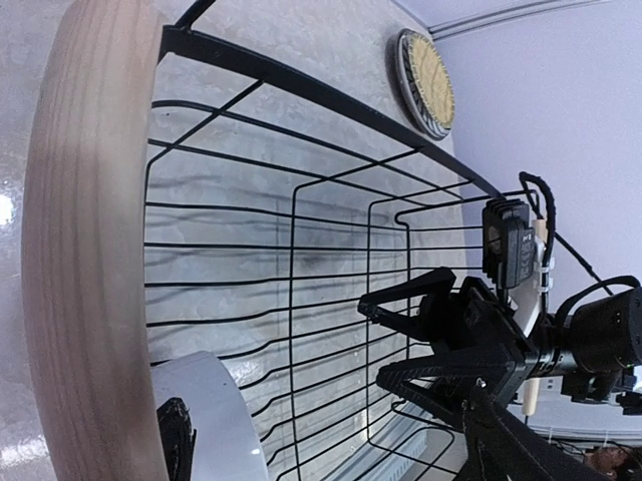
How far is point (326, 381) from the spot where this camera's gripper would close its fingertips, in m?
0.286

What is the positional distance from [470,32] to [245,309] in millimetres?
820

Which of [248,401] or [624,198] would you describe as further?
[624,198]

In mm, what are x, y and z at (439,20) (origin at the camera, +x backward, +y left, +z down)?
(-702, -282, -528)

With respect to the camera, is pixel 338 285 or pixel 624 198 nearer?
pixel 338 285

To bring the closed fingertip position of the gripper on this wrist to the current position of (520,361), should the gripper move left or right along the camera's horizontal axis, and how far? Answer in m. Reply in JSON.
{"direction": "right", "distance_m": 0.121}

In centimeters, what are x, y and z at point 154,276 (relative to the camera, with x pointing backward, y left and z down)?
(-23.3, 11.9, 2.5)

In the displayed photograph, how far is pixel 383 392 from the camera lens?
0.448 meters

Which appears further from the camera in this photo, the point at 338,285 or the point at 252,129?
the point at 338,285

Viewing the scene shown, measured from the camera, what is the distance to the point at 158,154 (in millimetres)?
237

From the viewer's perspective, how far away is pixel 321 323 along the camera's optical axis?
361 mm

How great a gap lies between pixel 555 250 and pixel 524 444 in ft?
2.486

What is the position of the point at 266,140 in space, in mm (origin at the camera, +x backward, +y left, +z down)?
(-318, 52, -93)

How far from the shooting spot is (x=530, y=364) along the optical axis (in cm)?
19.1

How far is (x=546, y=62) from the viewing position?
607mm

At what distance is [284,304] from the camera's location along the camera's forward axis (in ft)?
1.065

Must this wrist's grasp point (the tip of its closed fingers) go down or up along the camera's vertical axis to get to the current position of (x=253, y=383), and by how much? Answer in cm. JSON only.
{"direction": "down", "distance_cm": 7.4}

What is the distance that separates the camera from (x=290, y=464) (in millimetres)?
313

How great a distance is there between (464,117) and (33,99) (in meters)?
0.819

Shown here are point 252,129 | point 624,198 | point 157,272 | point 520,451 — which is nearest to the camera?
point 520,451

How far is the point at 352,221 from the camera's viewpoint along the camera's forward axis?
1.355ft

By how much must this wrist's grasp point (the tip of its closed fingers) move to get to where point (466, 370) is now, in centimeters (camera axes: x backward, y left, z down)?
(-9.8, -8.6, 2.7)

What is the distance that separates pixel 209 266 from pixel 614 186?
2.496ft

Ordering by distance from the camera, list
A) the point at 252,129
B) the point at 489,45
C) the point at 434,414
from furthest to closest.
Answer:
the point at 489,45 > the point at 252,129 > the point at 434,414

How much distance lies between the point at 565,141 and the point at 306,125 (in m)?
0.599

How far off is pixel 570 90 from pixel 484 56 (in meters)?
0.221

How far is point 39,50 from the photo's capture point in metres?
0.162
